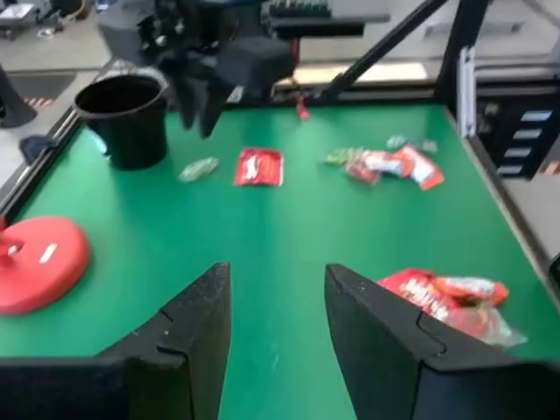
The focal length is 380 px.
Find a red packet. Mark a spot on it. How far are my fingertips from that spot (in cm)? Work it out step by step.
Where the fingertips would meet: at (279, 279), depth ≈ 11.0 cm
Red packet: at (260, 161), depth ≈ 62.0 cm
Forward = object depth - fingertip depth = 62.0 - 11.0 = 51.0 cm
Right of the fingertips ≈ 1.6 cm
Down from the fingertips ≈ -10.4 cm
Straight-line distance = sqrt(forward^2 + right^2 + down^2) = sqrt(51.0^2 + 1.6^2 + (-10.4)^2) = 52.1 cm
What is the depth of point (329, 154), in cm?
62.4
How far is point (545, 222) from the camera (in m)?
1.545
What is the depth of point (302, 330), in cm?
41.0
